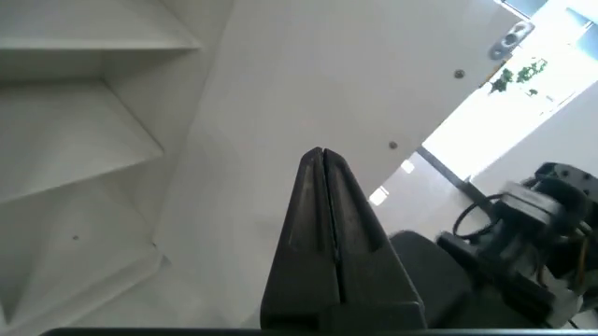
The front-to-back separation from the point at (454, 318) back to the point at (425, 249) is 4 cm.
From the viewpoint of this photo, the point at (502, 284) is 26 cm away.
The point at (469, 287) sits 26 cm from the camera.
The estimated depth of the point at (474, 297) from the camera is 26 cm.
